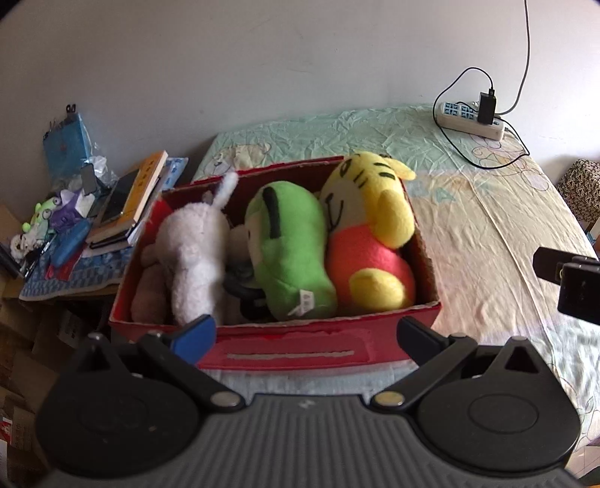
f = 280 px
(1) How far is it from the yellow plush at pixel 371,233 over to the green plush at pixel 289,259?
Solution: 0.071 m
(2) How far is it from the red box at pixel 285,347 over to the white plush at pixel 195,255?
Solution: 0.102 m
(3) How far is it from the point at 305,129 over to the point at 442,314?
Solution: 0.507 m
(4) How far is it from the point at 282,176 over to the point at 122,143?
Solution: 0.715 m
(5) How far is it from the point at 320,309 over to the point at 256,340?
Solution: 0.054 m
